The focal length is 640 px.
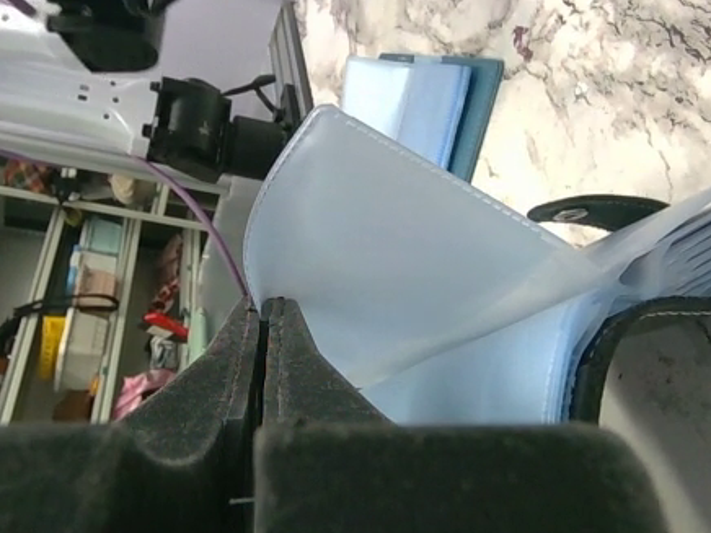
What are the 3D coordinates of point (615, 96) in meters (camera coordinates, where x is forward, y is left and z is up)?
(0.235, -0.093, 0.061)

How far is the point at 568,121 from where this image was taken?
0.847 feet

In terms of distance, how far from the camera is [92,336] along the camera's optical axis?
2.457m

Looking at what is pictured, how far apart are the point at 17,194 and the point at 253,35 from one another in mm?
2202

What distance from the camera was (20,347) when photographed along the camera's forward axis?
7.577ft

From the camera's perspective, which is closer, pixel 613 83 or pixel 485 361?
pixel 485 361

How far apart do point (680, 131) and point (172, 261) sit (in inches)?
124.56

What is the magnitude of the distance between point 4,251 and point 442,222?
9.929ft

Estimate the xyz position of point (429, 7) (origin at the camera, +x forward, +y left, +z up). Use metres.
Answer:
(0.398, -0.046, 0.163)

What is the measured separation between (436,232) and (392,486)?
0.109 metres

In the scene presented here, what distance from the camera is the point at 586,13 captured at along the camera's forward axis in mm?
256

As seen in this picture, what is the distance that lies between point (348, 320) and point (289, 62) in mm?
639

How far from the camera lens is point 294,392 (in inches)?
3.55

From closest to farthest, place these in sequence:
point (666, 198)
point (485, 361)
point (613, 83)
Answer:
point (485, 361) < point (666, 198) < point (613, 83)

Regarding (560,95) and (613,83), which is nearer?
(613,83)

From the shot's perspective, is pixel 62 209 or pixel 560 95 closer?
pixel 560 95

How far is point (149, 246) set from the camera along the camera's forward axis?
3.164 m

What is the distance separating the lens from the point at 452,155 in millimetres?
329

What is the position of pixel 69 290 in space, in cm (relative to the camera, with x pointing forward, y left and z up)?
(255.1, 118.0, -10.3)

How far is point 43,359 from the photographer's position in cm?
239.0

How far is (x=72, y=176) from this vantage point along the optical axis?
2682 millimetres

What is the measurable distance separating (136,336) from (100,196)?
2.164 ft

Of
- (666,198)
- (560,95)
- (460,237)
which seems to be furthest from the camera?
(560,95)
